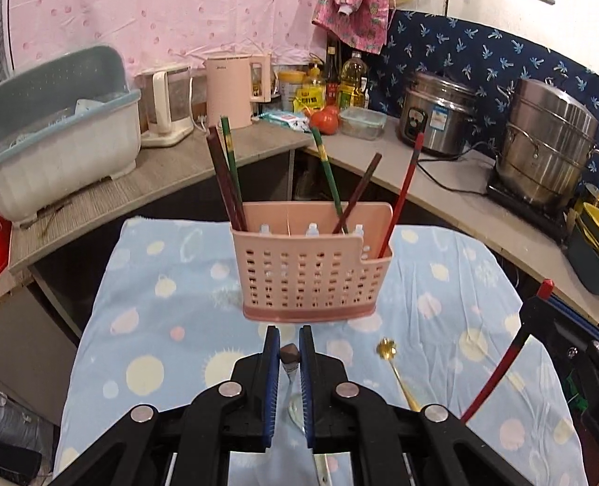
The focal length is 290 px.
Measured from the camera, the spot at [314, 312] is 37.4 centimetres away.
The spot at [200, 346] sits 33.6 centimetres from the camera.
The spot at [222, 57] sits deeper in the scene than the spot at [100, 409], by 42.8 centimetres.
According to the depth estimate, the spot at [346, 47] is 104.4 centimetres from the camera.
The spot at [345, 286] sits 35.4 centimetres from the camera.
